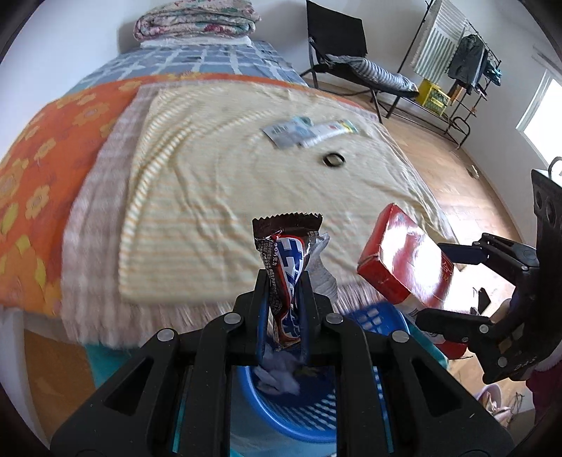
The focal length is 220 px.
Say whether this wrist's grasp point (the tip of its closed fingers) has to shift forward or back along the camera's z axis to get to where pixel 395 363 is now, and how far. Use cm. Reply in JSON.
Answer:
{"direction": "back", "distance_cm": 7.8}

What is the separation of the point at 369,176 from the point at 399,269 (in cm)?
27.2

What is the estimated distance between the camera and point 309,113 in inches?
17.19

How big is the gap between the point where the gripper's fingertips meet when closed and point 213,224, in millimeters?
122

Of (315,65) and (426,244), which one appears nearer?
(426,244)

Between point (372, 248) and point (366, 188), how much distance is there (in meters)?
0.229

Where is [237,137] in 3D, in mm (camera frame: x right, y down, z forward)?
(-68, -131, 316)

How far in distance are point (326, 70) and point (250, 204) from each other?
1120 mm

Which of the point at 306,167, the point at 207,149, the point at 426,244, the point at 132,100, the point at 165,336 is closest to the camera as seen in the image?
the point at 165,336

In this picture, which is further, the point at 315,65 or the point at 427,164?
the point at 427,164

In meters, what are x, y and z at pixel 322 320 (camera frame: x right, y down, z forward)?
(0.016, 0.038, 0.078)

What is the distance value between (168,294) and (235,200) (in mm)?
130

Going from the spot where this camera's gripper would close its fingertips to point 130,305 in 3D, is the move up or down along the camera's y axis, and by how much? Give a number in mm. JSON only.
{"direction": "down", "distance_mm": 43}

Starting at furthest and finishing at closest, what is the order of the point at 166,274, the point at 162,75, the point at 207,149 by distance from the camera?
the point at 162,75
the point at 207,149
the point at 166,274

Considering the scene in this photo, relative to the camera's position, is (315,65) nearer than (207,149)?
No

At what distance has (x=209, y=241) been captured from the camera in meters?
0.212

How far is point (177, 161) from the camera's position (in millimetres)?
257

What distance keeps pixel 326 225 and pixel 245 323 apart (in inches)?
8.05

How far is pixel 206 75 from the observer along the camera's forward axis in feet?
1.623

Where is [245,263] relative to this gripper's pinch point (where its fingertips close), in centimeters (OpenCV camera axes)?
(-3.6, 0.7, 7.9)

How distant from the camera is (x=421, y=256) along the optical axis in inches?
5.58

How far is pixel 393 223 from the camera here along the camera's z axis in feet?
0.497

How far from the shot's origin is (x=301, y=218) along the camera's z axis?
115 millimetres

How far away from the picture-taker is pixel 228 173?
0.880 feet

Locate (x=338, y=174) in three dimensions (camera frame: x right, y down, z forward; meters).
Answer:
(0.090, -0.076, 0.332)

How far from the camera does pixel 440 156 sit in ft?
5.001

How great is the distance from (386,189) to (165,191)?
343 mm
